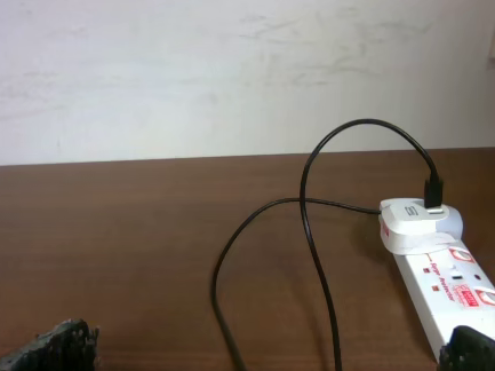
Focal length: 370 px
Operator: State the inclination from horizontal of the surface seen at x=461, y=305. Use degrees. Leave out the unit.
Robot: 2
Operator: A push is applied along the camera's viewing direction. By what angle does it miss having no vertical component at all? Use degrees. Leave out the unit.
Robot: 27
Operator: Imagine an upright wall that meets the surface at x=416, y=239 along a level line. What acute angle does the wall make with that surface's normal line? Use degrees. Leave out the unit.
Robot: 76
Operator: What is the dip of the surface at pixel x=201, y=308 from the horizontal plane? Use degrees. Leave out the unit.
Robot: 0
